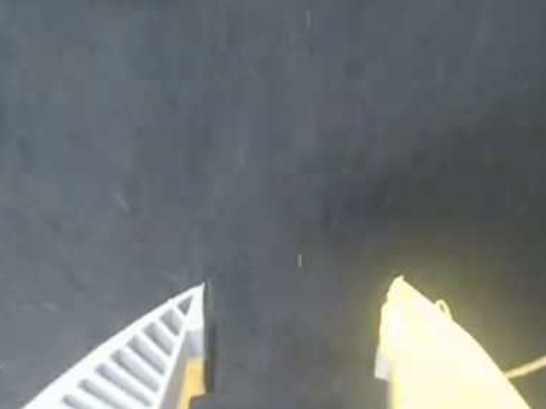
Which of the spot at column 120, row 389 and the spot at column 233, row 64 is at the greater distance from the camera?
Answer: the spot at column 233, row 64
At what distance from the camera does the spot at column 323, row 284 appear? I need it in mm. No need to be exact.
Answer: 176 mm
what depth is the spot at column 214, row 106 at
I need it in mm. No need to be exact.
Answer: 167 mm
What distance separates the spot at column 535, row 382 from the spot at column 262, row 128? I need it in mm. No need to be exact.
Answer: 102 mm
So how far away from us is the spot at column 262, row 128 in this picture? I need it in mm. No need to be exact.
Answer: 168 mm
